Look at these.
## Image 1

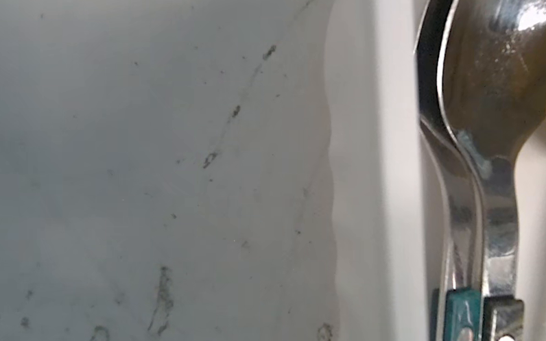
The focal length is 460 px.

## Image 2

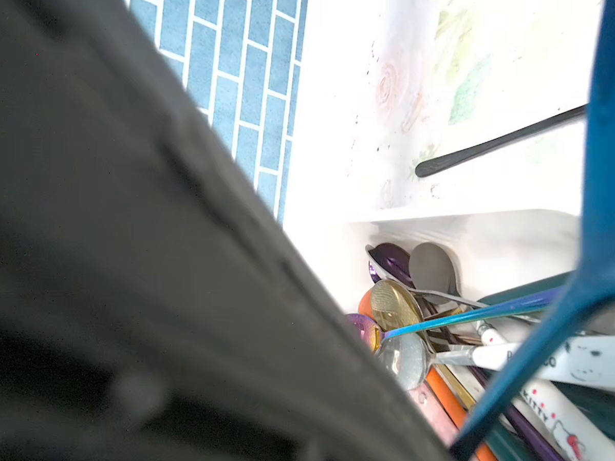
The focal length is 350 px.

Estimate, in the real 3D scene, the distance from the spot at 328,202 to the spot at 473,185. 23.7 centimetres
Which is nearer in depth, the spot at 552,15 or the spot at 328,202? the spot at 552,15
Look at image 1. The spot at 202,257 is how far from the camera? 12.4 centimetres
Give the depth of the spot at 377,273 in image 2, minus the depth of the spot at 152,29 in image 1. 15.0 centimetres
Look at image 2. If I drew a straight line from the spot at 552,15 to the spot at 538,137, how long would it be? 6.2 centimetres
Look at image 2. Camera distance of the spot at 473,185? 21.2 centimetres
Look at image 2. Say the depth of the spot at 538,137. 17.3 centimetres
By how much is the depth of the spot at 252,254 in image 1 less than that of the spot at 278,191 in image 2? 51.5 centimetres
